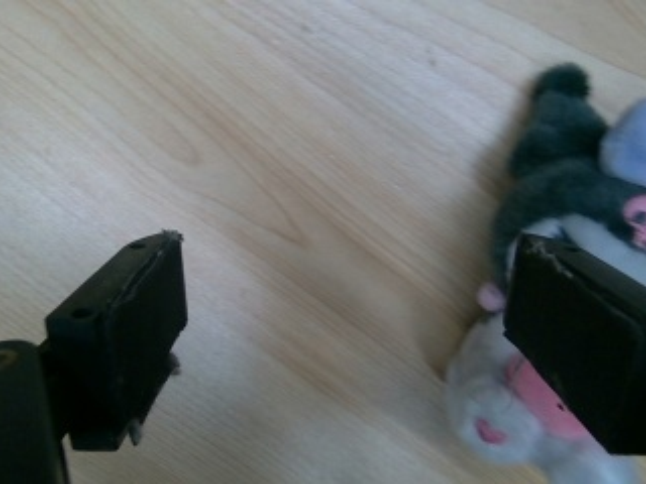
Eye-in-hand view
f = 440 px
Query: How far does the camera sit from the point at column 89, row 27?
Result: ~15.2 centimeters.
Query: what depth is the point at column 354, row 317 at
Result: ~16.4 centimeters.
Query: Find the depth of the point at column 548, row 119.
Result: ~14.5 centimeters.
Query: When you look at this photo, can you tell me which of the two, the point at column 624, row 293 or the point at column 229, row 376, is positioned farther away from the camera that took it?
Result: The point at column 229, row 376.
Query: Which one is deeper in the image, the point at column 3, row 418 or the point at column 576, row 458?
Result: The point at column 576, row 458.
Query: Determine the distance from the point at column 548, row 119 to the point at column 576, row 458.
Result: ~10.2 centimeters.
